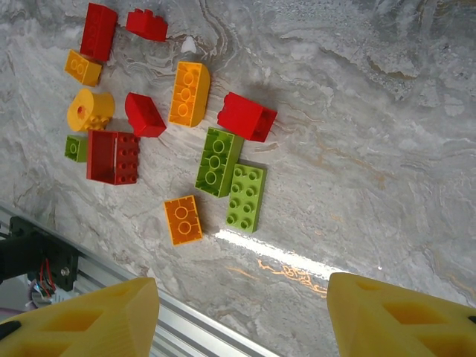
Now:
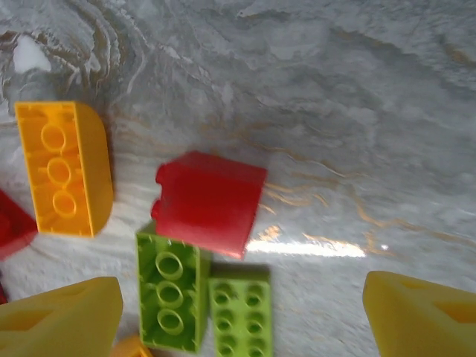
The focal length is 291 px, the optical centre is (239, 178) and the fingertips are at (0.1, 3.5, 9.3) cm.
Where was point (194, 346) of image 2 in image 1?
[218, 193]
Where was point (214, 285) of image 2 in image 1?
[236, 166]
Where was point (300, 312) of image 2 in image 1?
[277, 197]
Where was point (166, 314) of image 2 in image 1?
[210, 174]
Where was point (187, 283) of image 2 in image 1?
[224, 159]
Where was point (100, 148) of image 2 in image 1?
[205, 89]
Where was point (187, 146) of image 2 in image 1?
[243, 95]
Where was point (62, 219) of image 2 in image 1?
[179, 117]
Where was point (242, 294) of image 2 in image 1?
[248, 172]
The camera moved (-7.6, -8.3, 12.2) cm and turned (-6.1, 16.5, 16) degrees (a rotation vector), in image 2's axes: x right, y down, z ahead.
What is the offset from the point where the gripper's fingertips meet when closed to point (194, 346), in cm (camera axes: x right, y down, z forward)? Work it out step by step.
Same point in image 1: (218, 193)
Lens distortion: small
Corrected for the turn = (218, 193) rotated by (6.1, -16.5, -16) degrees = (132, 180)
Parallax in y = 180 - 346 = -166 px
Pixels from centre = 180 - 178 = 2 px
Depth = (focal length * move down - pixels from centre * move ahead) / parallax = (291 * (-8.3) - 2 * 12.2) / (-166) = (-2415.3 - 24.4) / (-166) = -2439.7 / (-166) = 14.7 cm
Right of the camera = (x - centre x) * depth / focal length = (194 - 239) * 14.7 / 291 = -2.3 cm
Down from the camera = (y - centre y) * depth / focal length = (346 - 178) * 14.7 / 291 = 8.5 cm
Offset = (right, down, depth) - fingertips = (-2.3, 8.5, 14.7) - (0.1, 3.5, 9.3) = (-2.4, 5.0, 5.4) cm
Would closing now pinch that exact spot? no
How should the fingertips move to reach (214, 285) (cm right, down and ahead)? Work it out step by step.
Same point in image 1: (236, 166)
Lens distortion: small
Corrected for the turn = (236, 166) rotated by (6.1, -16.5, -16) degrees = (142, 147)
Parallax in y = 147 - 285 = -138 px
Pixels from centre = 147 - 178 = -31 px
Depth = (focal length * move down - pixels from centre * move ahead) / parallax = (291 * (-8.3) - (-31) * 12.2) / (-138) = (-2415.3 - (-378.2)) / (-138) = -2037.1 / (-138) = 14.8 cm
Right of the camera = (x - centre x) * depth / focal length = (214 - 239) * 14.8 / 291 = -1.3 cm
Down from the camera = (y - centre y) * depth / focal length = (285 - 178) * 14.8 / 291 = 5.4 cm
Offset = (right, down, depth) - fingertips = (-1.3, 5.4, 14.8) - (0.1, 3.5, 9.3) = (-1.4, 1.9, 5.5) cm
Would closing now pinch that exact spot? no
